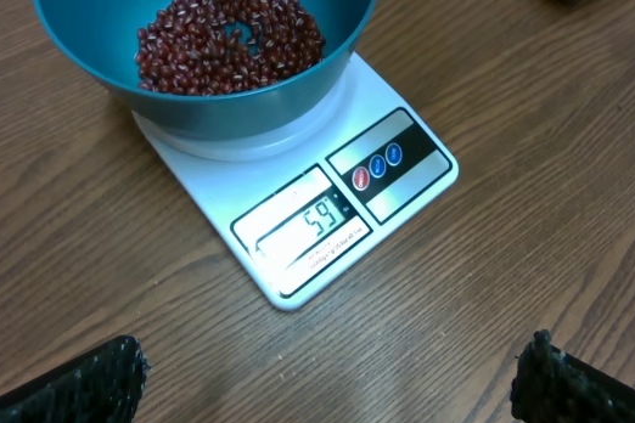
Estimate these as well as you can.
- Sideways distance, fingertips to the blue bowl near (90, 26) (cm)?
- left: 13.2 centimetres
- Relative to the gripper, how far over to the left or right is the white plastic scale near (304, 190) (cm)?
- left: 2.0 centimetres
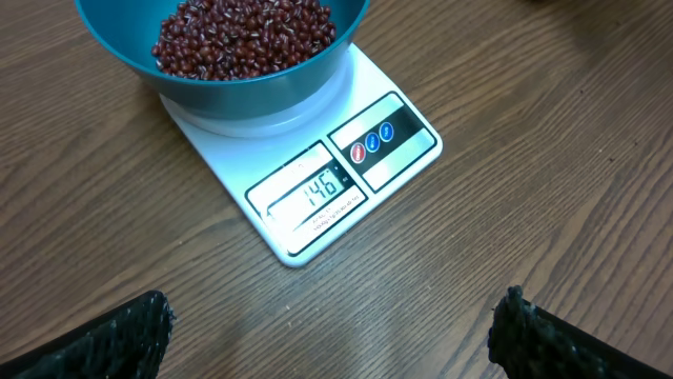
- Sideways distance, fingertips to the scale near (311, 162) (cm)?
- left: 1.8 centimetres
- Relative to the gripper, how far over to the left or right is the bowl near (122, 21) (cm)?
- left: 13.3 centimetres
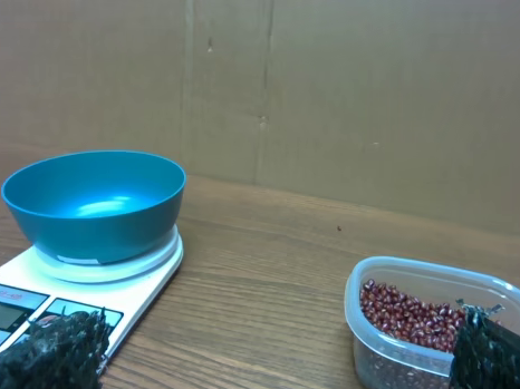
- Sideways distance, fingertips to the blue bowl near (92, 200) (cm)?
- left: 22.9 centimetres
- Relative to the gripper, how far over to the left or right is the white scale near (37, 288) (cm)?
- left: 22.6 centimetres
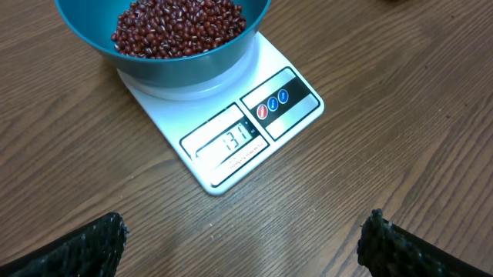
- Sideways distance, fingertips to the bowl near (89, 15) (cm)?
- left: 13.3 centimetres
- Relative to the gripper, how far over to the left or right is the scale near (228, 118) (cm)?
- left: 1.8 centimetres
